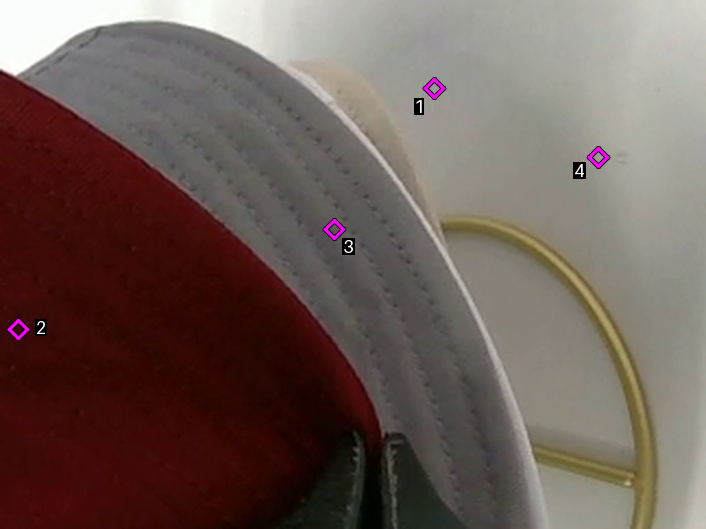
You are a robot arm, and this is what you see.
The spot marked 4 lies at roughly 23.7 cm from the camera.
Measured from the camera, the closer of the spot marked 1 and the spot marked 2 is the spot marked 2.
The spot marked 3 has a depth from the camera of 15.6 cm.
